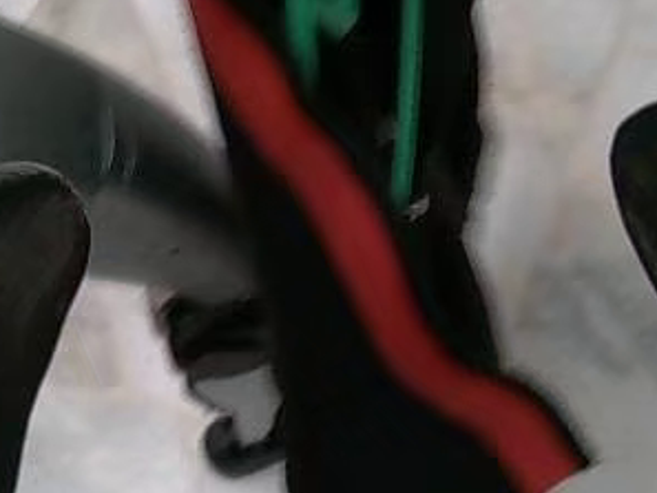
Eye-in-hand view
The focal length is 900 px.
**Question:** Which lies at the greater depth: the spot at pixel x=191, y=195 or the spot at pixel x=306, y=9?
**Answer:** the spot at pixel x=191, y=195

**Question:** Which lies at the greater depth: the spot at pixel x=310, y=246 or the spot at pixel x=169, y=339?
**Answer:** the spot at pixel x=169, y=339

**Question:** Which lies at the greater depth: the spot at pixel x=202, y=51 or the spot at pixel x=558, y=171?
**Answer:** the spot at pixel x=558, y=171

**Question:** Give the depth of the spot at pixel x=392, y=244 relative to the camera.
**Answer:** 26.6 centimetres

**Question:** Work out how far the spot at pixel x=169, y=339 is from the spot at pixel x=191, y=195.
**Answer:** 12.1 centimetres

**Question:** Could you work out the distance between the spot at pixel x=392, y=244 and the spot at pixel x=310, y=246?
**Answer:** 2.5 centimetres

